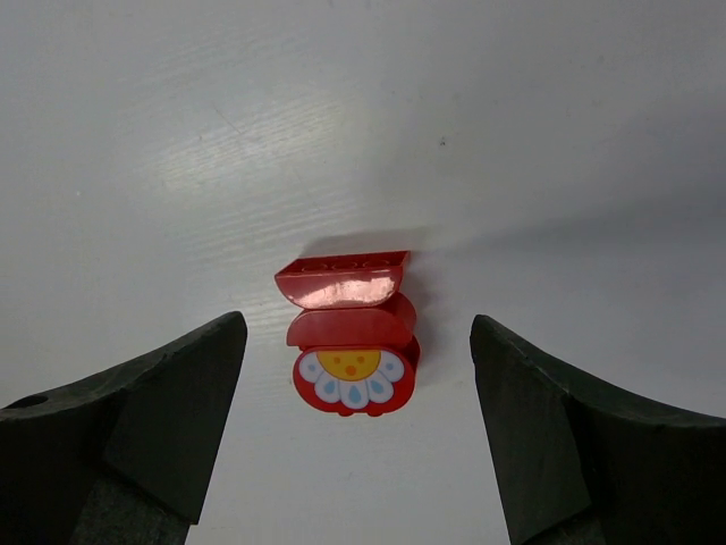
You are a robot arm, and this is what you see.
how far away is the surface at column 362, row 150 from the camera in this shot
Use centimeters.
The surface at column 362, row 150 sits about 22.3 cm away.
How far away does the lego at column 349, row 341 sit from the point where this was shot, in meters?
Somewhere near 0.218 m.
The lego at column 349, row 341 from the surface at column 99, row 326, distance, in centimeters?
Close to 17.9 cm.
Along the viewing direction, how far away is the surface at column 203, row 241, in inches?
Looks like 10.0 in.
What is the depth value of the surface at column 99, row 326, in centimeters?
Roughly 28.6 cm from the viewpoint.
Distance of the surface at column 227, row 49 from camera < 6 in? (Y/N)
N
